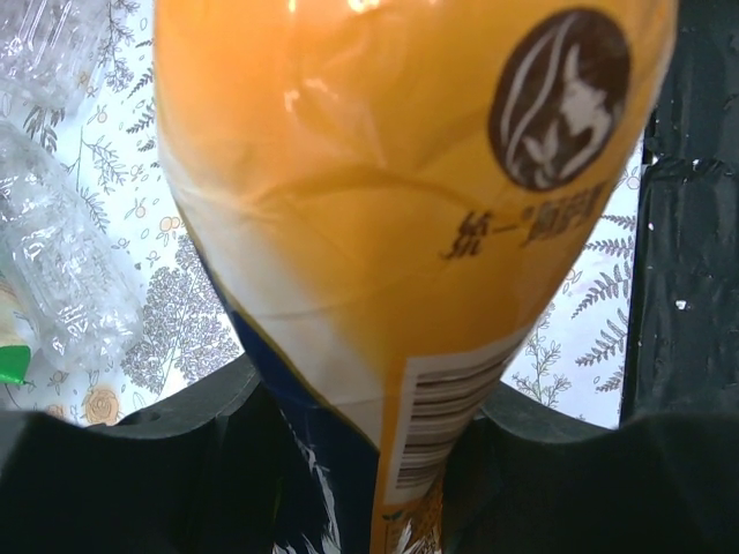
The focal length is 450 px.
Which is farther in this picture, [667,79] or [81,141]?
[81,141]

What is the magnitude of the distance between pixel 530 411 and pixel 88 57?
433 mm

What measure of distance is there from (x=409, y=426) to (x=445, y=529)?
4.0 cm

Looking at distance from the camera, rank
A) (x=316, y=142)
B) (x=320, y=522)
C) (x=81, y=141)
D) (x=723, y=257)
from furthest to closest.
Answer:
(x=81, y=141) → (x=723, y=257) → (x=320, y=522) → (x=316, y=142)

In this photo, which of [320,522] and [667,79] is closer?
[320,522]

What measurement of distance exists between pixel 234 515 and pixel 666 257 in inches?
12.05

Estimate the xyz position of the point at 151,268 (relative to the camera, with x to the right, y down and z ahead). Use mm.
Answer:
(-154, -10, 334)

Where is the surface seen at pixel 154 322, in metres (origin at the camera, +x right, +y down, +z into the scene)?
(-0.150, 0.030, 0.328)

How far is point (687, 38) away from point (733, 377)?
0.733 ft

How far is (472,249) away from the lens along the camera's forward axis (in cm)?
4.7

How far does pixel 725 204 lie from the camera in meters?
0.284

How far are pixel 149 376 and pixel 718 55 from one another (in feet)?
1.462

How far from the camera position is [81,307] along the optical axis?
29.5cm

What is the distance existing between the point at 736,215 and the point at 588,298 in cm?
10.6

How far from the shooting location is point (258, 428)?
0.084m

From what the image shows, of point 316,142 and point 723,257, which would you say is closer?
point 316,142

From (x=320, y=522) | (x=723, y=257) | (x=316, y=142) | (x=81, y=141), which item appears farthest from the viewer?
(x=81, y=141)

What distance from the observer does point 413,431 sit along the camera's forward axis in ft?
0.219

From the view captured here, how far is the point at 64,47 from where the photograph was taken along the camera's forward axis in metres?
0.370

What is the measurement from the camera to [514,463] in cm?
5.9

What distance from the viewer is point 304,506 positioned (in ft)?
0.307

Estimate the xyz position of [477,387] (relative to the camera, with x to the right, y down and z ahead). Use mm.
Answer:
(16, 15, 64)

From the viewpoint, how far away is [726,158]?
0.287m
